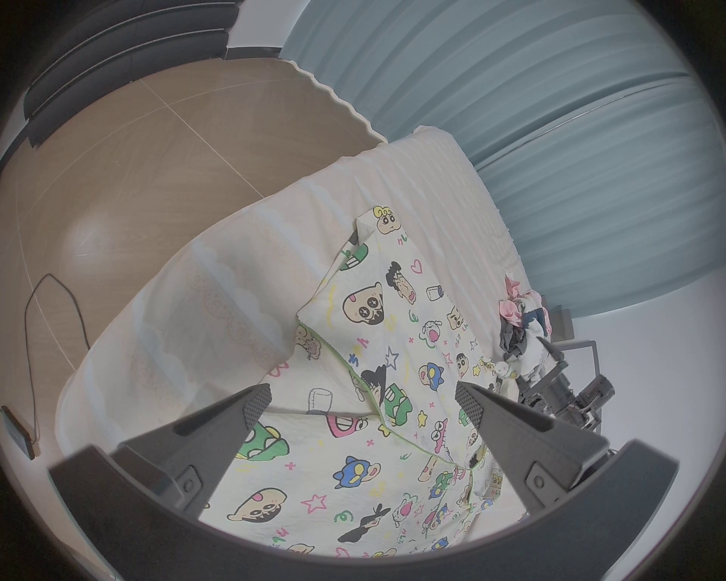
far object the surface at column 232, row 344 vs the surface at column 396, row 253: the surface at column 396, row 253
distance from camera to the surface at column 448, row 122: 91 centimetres
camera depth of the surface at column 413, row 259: 30 centimetres
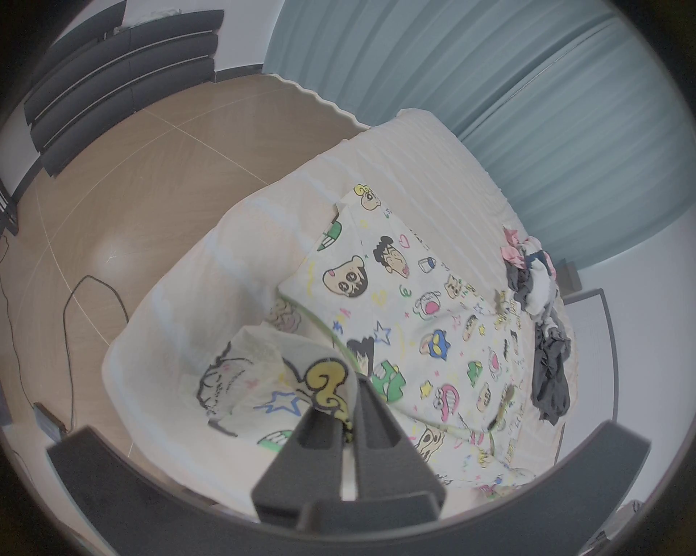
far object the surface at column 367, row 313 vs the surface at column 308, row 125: the surface at column 308, row 125
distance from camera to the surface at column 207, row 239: 17 centimetres
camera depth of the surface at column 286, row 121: 88 centimetres
